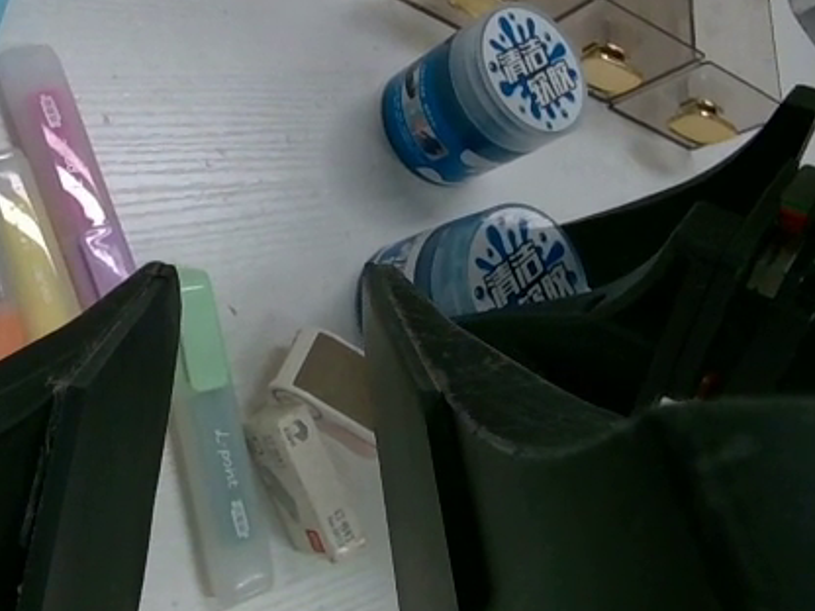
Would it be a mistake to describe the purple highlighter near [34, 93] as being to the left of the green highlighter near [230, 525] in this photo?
No

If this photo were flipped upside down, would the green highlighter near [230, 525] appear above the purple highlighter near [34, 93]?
Yes

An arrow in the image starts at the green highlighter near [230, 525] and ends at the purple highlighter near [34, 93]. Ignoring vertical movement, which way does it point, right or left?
Left

